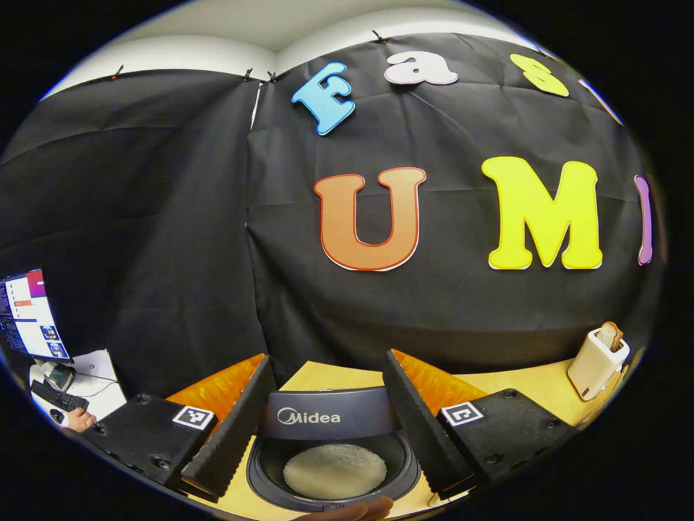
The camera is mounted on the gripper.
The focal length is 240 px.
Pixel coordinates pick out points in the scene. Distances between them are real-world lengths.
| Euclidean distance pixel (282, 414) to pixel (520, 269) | 21 inches |
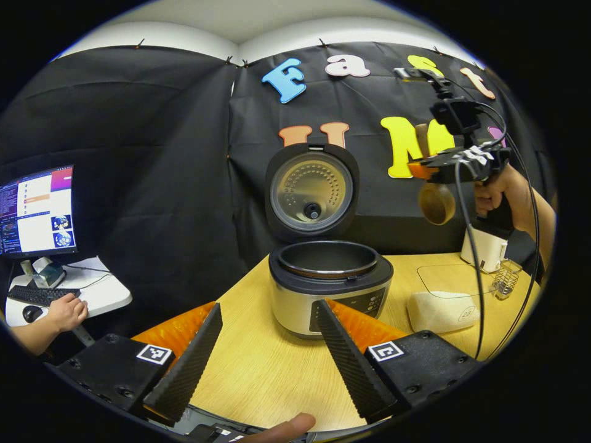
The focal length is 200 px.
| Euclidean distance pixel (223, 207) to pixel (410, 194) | 33 inches |
